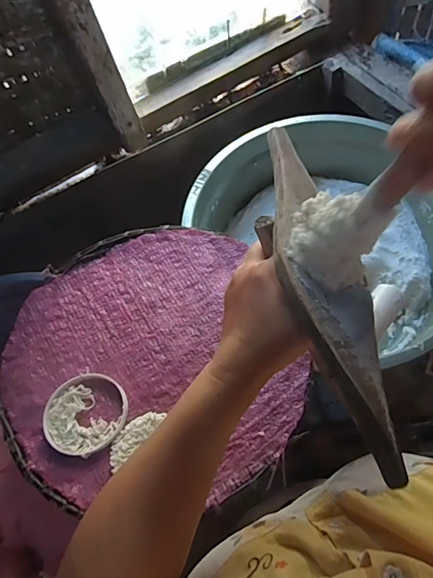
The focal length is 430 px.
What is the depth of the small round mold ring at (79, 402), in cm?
47.5
